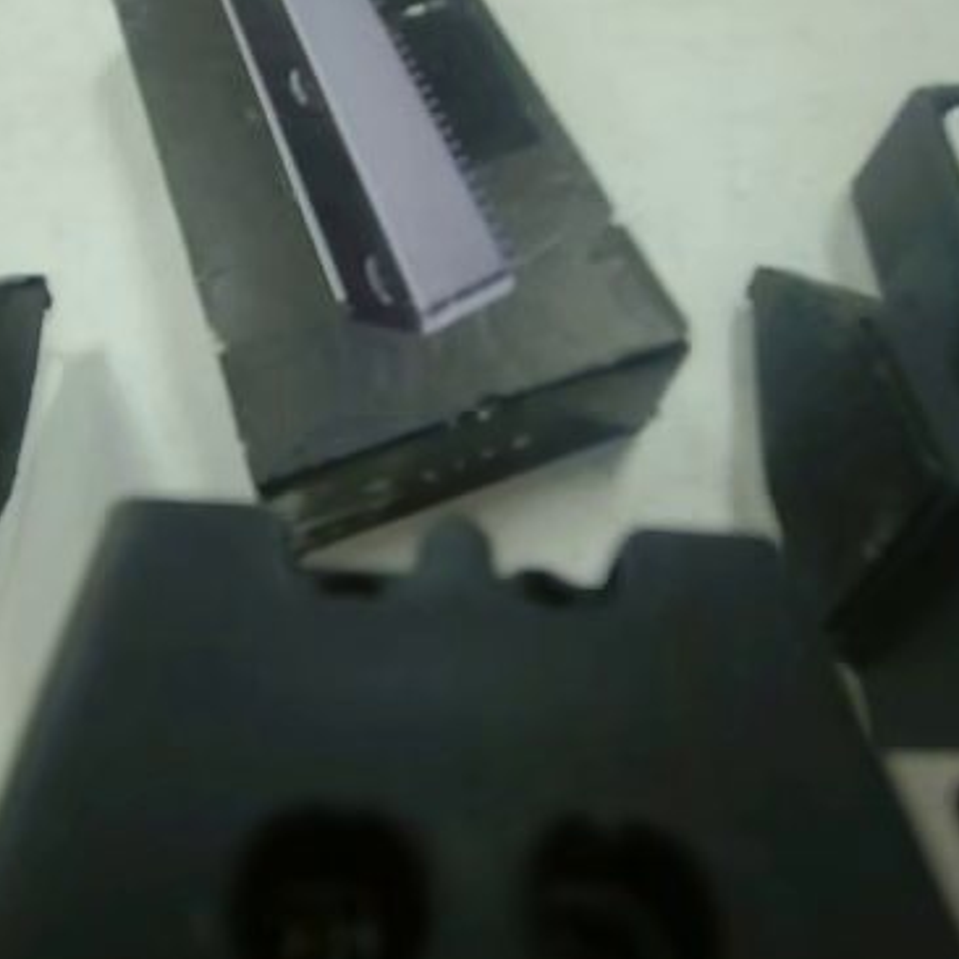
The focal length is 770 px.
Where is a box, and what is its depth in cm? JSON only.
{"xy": [436, 315], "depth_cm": 9.4}
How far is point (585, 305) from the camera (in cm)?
9.5
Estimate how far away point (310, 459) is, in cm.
8.6
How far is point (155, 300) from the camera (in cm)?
12.5
